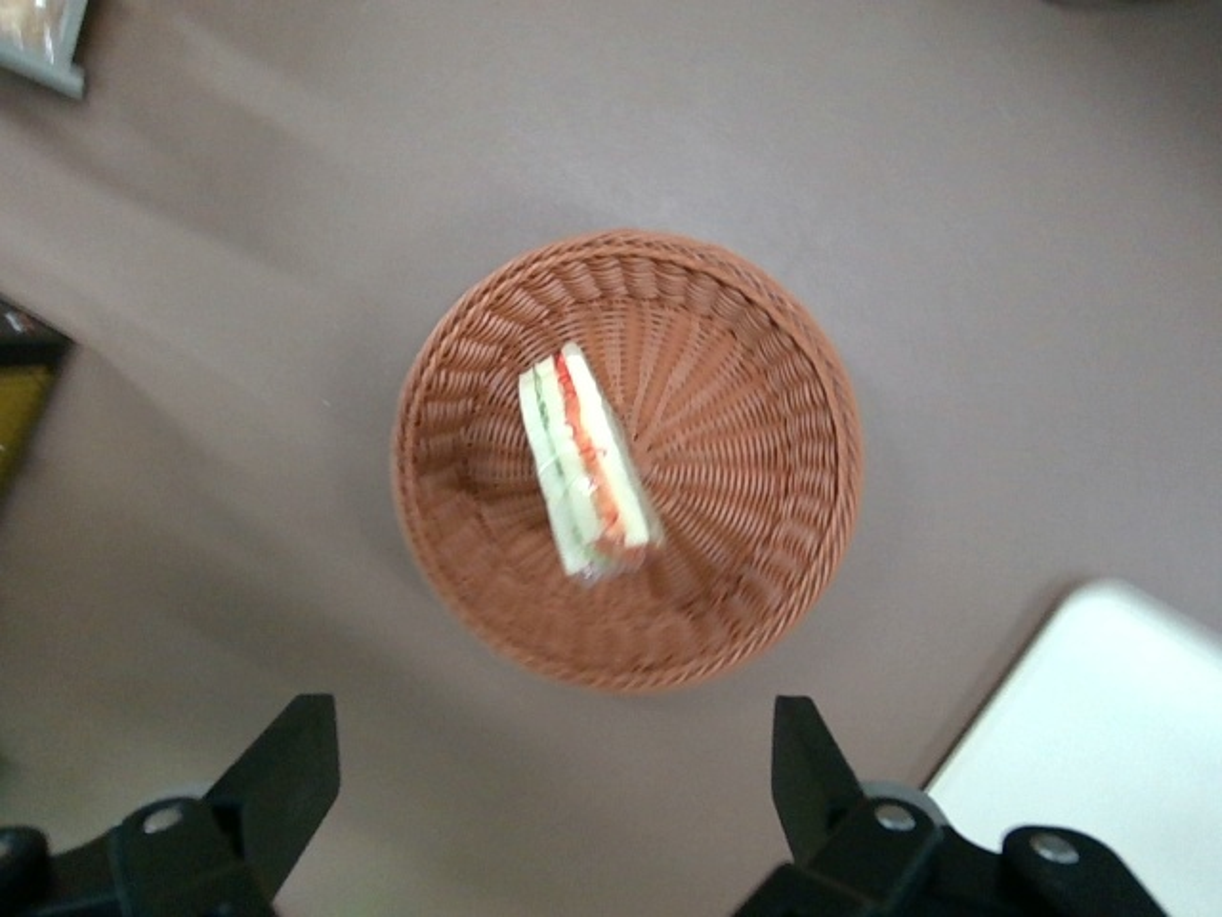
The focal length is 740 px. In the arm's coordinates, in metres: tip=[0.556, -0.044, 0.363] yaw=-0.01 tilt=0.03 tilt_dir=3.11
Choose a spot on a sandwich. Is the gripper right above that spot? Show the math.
Sandwich: pixel (587, 461)
Going straight down, the gripper lands at: (604, 489)
Gap right in the picture ≈ -0.010 m
Gap up in the picture ≈ 0.013 m
Picture right, in the arm's axes = (cos(yaw), sin(yaw)) = (cos(-0.01), sin(-0.01)) = (1.000, -0.010)
Picture up, in the arm's axes = (-sin(yaw), cos(yaw)) = (0.010, 1.000)
Move = gap right * picture right + gap up * picture up = -0.010 * (1.000, -0.010) + 0.013 * (0.010, 1.000) = (-0.010, 0.013) m
New position = tip + move = (0.556, -0.044) + (-0.010, 0.013) = (0.546, -0.031) m
Distance to move = sqrt((-0.010)^2 + 0.013^2) = 0.016 m
Lined up (within 0.02 m)? 0.016 < 0.02, so yes
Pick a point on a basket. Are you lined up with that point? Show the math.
Basket: pixel (764, 572)
Going straight down, the gripper lands at: (604, 489)
Gap right in the picture ≈ 0.104 m
Gap up in the picture ≈ -0.075 m
Picture right, in the arm's axes = (cos(yaw), sin(yaw)) = (cos(-0.01), sin(-0.01)) = (1.000, -0.010)
Picture up, in the arm's axes = (-sin(yaw), cos(yaw)) = (0.010, 1.000)
Move = gap right * picture right + gap up * picture up = 0.104 * (1.000, -0.010) + (-0.075) * (0.010, 1.000) = (0.103, -0.076) m
New position = tip + move = (0.556, -0.044) + (0.103, -0.076) = (0.659, -0.120) m
Distance to move = sqrt(0.103^2 + (-0.076)^2) = 0.128 m
Lined up (within 0.02 m)? 0.128 >= 0.02, so no
